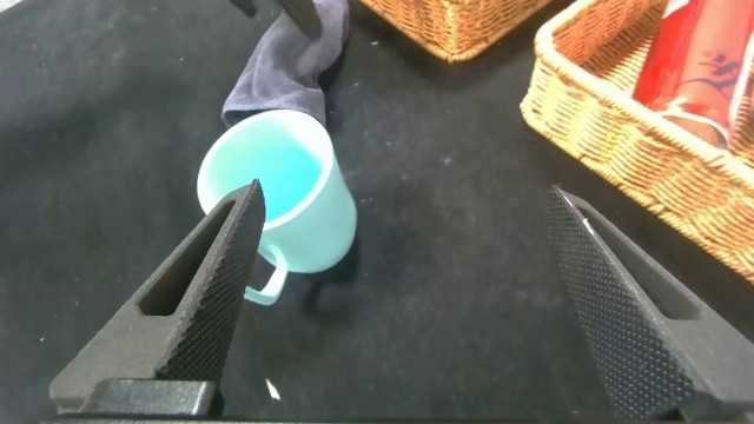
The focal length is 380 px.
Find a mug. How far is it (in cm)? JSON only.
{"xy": [277, 193], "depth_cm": 27.3}
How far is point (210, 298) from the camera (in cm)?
8.4
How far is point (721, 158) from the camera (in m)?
0.19
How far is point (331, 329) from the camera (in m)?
0.26
